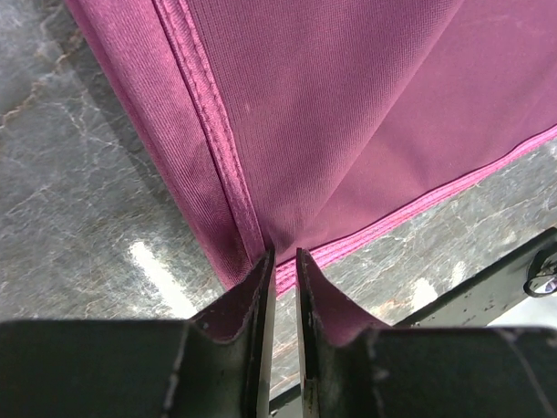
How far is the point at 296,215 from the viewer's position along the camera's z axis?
146mm

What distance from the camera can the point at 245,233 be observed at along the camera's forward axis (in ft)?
0.445

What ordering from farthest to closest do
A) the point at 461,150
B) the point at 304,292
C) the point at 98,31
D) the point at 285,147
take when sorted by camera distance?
the point at 461,150
the point at 285,147
the point at 304,292
the point at 98,31

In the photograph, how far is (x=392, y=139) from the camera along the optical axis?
0.149m

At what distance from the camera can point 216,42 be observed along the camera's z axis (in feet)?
0.310

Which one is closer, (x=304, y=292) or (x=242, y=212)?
(x=304, y=292)

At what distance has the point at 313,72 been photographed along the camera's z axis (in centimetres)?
11.2

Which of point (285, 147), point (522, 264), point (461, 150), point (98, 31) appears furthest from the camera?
point (522, 264)

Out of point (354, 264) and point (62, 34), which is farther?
point (354, 264)

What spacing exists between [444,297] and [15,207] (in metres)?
0.294

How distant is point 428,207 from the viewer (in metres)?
0.190

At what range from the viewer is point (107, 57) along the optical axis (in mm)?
84

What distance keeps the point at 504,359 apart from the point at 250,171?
10.1 cm

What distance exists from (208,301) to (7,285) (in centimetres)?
7.1

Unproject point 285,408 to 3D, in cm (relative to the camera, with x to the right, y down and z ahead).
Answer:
(0.6, 15.3, 27.0)

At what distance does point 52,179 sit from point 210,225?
0.160ft

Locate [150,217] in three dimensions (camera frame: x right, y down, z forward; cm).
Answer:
(-4.2, 0.3, 11.7)

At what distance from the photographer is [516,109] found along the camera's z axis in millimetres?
173

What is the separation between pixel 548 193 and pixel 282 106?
0.247 meters

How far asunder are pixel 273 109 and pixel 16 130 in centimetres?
6.8

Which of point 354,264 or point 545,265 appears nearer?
point 354,264

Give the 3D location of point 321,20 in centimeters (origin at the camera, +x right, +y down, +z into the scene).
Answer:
(1.2, -5.4, 10.3)

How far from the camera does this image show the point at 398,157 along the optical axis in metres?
0.157
